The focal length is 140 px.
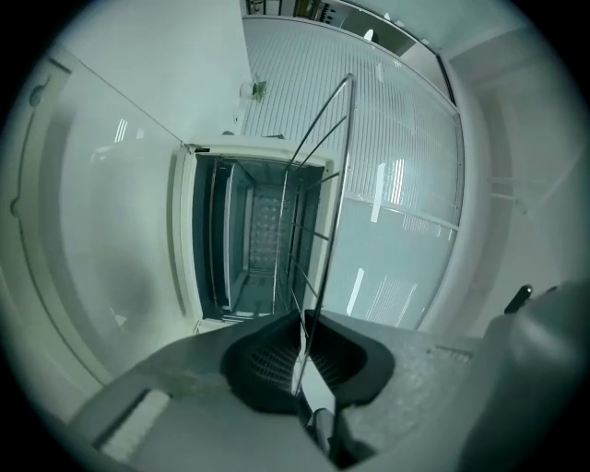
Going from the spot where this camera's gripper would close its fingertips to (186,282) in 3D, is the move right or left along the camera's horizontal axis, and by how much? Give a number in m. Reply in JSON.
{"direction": "left", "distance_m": 0.196}

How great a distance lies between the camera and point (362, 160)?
0.529m

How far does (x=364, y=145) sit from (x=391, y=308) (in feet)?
3.211

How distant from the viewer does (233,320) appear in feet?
0.824

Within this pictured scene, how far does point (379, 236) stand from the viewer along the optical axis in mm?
623

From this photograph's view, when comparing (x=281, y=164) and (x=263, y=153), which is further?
(x=281, y=164)

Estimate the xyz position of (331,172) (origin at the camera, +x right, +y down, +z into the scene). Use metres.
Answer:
(0.051, -0.100, 0.200)

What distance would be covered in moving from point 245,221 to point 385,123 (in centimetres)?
78.5

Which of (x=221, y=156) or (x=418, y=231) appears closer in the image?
(x=221, y=156)

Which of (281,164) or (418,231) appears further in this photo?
(418,231)

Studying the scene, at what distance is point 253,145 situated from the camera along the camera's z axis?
0.172 m

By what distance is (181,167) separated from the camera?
153mm

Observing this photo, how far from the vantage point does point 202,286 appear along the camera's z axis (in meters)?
0.241

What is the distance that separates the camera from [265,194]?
0.425 metres

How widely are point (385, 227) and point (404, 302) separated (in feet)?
2.044

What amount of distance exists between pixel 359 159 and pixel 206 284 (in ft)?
2.269

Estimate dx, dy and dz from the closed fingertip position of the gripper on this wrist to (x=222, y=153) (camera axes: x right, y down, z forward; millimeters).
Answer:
(-121, -180, 66)

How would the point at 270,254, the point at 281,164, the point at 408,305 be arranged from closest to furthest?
the point at 281,164 < the point at 270,254 < the point at 408,305

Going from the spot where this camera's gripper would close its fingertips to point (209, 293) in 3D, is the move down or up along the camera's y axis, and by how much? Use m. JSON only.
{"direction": "down", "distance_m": 0.072}

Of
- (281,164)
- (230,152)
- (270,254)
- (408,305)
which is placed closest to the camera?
(230,152)

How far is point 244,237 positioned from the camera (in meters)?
0.426

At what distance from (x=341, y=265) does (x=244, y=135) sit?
0.680 meters

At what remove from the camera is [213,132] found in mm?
245

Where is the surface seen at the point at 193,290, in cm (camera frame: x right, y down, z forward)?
(-18.6, 9.5, 20.4)

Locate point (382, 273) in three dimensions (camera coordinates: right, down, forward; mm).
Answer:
(458, 196, 680)

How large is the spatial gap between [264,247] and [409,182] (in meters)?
0.782

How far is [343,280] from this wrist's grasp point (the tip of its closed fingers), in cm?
60.0
